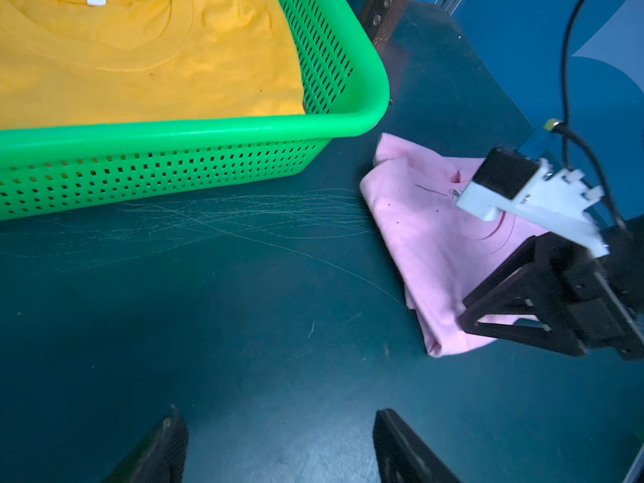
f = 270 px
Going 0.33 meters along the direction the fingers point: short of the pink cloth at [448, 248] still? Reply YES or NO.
NO
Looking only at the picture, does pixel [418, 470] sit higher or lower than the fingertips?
Lower
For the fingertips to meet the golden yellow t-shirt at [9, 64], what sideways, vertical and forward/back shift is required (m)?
Left by 0.193 meters, up by 0.111 meters, forward by 0.163 meters
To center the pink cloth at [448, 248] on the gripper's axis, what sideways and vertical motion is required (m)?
Right by 0.177 meters, down by 0.042 meters
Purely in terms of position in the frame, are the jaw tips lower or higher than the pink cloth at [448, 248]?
Lower
